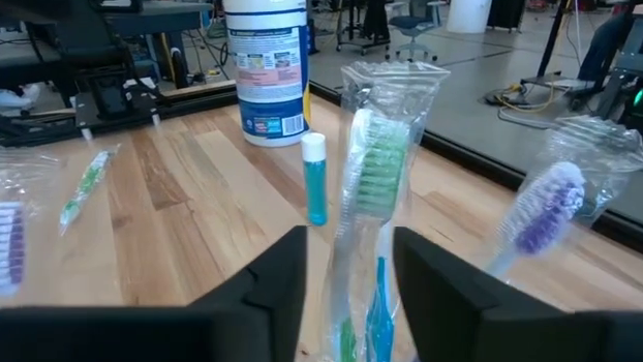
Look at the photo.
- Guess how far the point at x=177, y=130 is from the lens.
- The depth is 56.2 cm.
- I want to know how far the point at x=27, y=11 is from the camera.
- Maybe 20.6 cm.
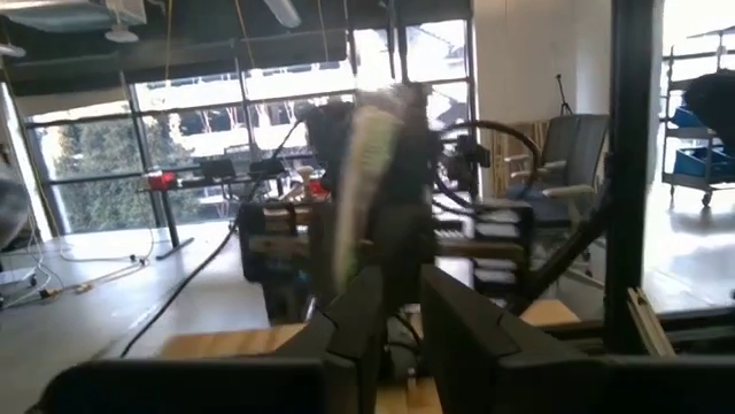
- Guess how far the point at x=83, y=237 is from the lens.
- The depth is 456.2 cm.
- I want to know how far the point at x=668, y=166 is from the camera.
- Maybe 364.7 cm.
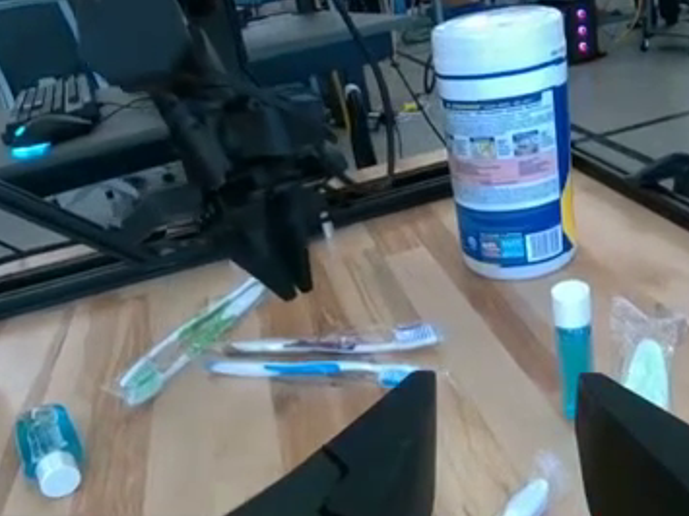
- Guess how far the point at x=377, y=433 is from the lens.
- The depth is 7.9 cm.
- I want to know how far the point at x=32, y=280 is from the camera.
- Maybe 74.2 cm.
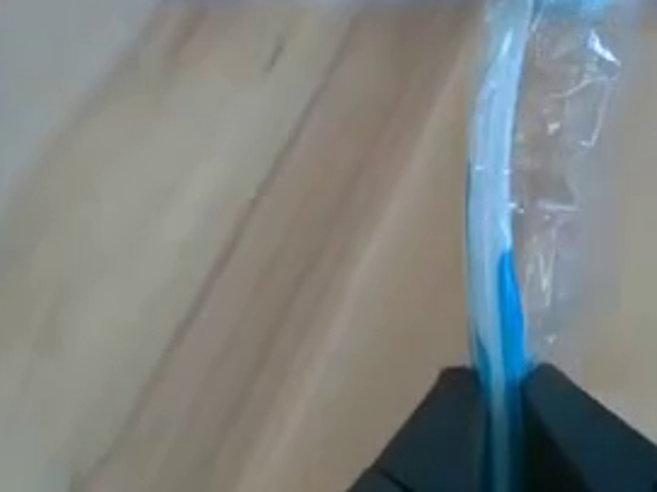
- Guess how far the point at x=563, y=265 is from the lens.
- The depth is 21.7 cm.
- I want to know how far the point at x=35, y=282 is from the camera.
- Maybe 20.0 cm.
